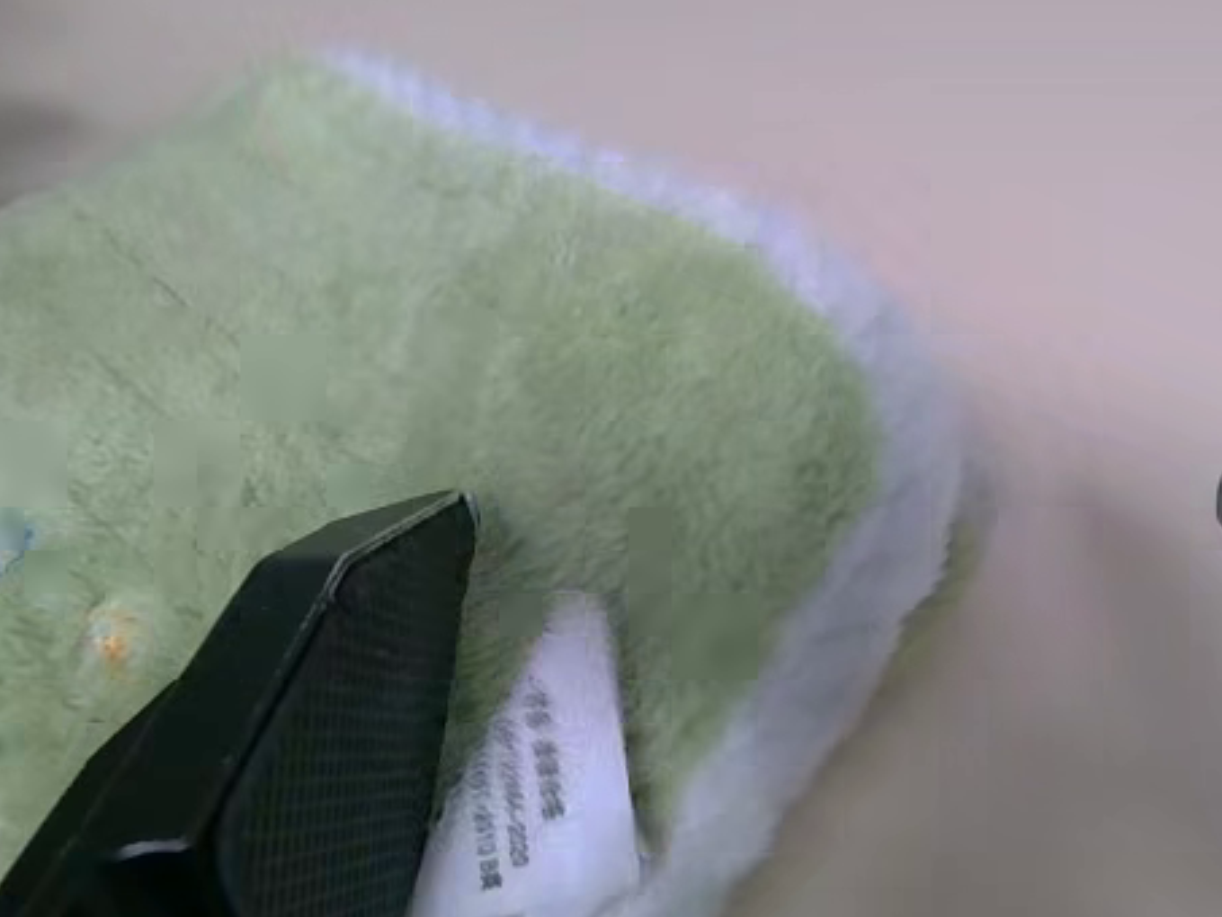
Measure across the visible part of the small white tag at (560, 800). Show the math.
True span ≈ 1.7 cm
Endpoints: (476, 756), (639, 842)
Span in the image = √((639 - 476)² + (842 - 756)²) = 184 px
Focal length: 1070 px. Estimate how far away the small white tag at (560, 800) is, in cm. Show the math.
Depth = focal length · true span / span in the image = 1070 · 1.7 / 184 = 9.9 cm
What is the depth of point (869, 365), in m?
0.126
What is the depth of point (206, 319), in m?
0.144
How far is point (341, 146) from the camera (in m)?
0.163
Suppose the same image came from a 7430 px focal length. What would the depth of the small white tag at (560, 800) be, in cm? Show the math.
Depth = focal length · true span / span in the image = 7430 · 1.7 / 184 = 68.6 cm
